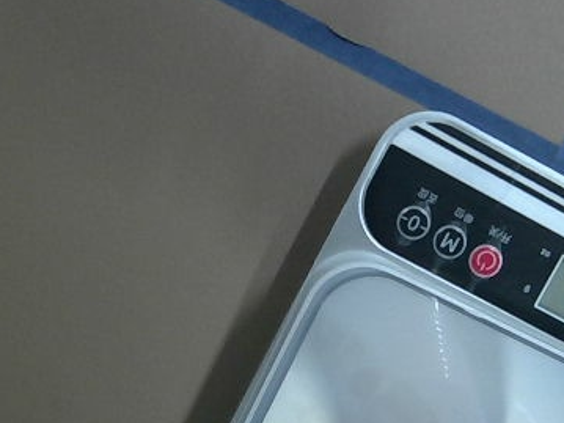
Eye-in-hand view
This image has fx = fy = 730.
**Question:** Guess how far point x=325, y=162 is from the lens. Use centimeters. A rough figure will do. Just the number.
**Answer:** 27

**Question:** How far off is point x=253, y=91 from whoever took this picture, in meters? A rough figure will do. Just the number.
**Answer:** 0.27

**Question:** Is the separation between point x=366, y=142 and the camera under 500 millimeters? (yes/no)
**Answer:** Yes.

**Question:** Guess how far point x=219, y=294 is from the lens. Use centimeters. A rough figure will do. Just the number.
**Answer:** 27

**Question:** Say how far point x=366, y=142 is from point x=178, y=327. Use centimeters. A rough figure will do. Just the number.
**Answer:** 10

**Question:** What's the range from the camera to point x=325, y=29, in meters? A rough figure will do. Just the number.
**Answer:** 0.27

